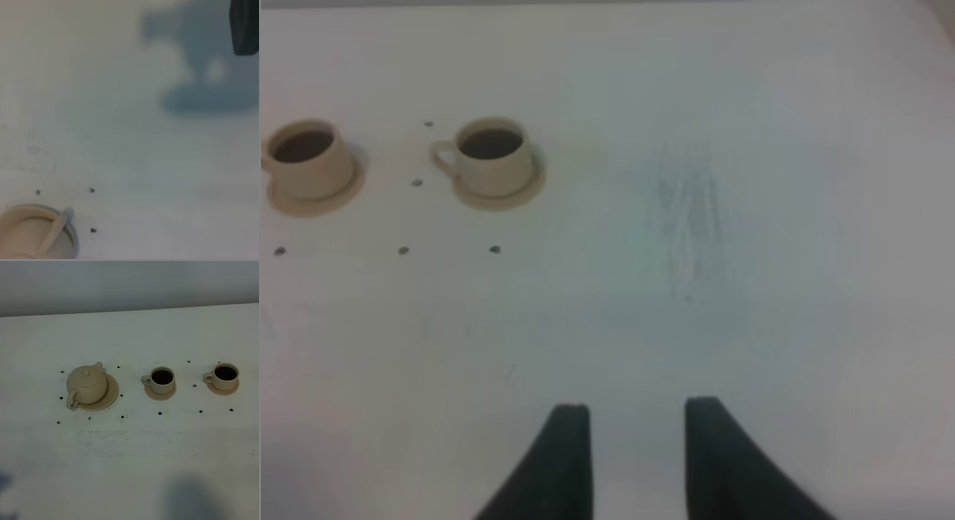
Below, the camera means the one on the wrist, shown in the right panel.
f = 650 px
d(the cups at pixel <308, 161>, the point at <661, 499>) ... 33.7 cm
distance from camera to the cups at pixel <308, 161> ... 47.3 cm
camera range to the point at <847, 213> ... 48.3 cm
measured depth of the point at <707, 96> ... 58.4 cm
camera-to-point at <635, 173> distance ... 52.3 cm
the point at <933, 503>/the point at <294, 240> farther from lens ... The point at <294, 240>
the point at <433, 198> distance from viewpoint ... 51.3 cm
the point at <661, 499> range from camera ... 35.1 cm
